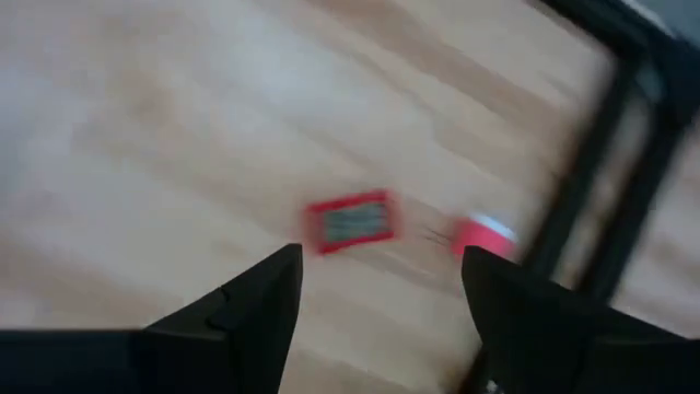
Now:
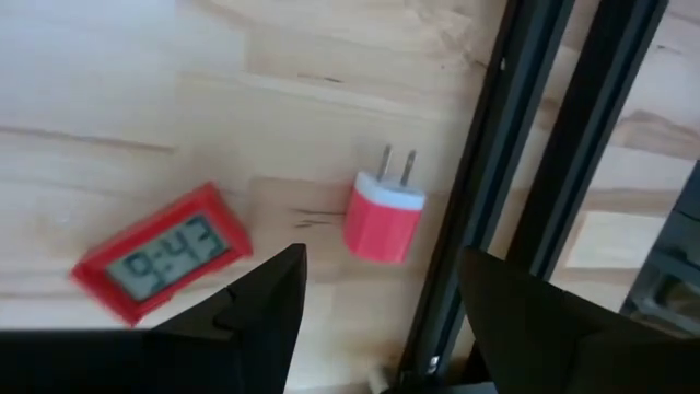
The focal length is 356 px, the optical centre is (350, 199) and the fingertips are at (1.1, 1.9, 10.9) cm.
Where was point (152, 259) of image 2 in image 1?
[345, 219]
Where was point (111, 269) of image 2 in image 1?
[322, 216]
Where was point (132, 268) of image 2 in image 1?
[332, 220]
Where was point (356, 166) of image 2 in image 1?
[470, 208]
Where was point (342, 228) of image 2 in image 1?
[448, 249]
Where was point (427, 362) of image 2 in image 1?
[484, 388]
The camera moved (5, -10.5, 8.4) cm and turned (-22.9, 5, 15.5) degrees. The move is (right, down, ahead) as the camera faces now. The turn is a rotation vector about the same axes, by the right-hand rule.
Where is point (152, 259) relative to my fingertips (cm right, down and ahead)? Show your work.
Same point in image 1: (345, 219)
Lens distortion: small
Without the rotation = (345, 219) rotated by (22.9, -5, -15.5) degrees = (298, 78)
Shift in y = 78 − 259 = -181 px
Pixels from centre = 78 − 199 = -121 px
Depth = (focal length × move down − pixels from centre × move ahead) / shift = (356 × (-10.5) − (-121) × 8.4) / (-181) = (-3738 − (-1016.4)) / (-181) = -2721.6 / (-181) = 15.0 cm
Right of the camera = (x − centre x) × depth / focal length = (152 − 350) × 15.0 / 356 = -8.3 cm
Down from the camera = (y − centre y) × depth / focal length = (259 − 199) × 15.0 / 356 = 2.5 cm
From the fingertips = (right, down, depth) − fingertips = (-8.3, 2.5, 15.0) − (1.1, 1.9, 10.9) = (-9.4, 0.6, 4.1) cm
If I closed now, would that point be between the fingertips? no
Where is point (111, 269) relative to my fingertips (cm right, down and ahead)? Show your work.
Same point in image 1: (322, 216)
Lens distortion: small
Without the rotation = (322, 216) rotated by (22.9, -5, -15.5) degrees = (274, 82)
Shift in y = 82 − 269 = -187 px
Pixels from centre = 82 − 199 = -117 px
Depth = (focal length × move down − pixels from centre × move ahead) / shift = (356 × (-10.5) − (-117) × 8.4) / (-187) = (-3738 − (-982.8)) / (-187) = -2755.2 / (-187) = 14.7 cm
Right of the camera ≈ -10.0 cm
Down from the camera ≈ 3.0 cm
From the fingertips = (right, down, depth) − fingertips = (-10.0, 3.0, 14.7) − (1.1, 1.9, 10.9) = (-11.1, 1.1, 3.8) cm
If I closed now, would that point be between the fingertips? no
